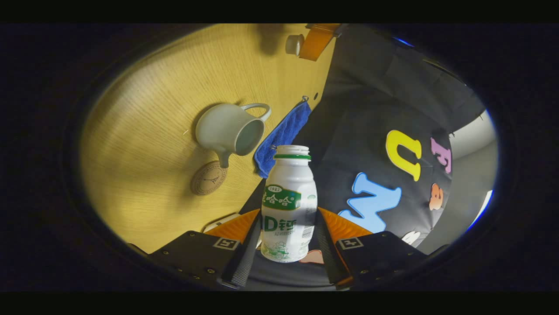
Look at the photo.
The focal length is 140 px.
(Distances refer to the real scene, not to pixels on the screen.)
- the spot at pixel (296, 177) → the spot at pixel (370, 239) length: 0.083 metres
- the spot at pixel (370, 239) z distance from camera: 0.070 metres
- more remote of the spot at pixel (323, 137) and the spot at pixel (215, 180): The spot at pixel (323, 137)
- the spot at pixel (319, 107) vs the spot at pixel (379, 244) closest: The spot at pixel (379, 244)
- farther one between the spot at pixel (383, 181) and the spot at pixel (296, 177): The spot at pixel (383, 181)
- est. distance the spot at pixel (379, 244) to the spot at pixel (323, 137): 0.708 metres
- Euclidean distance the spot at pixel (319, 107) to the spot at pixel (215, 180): 0.767 metres
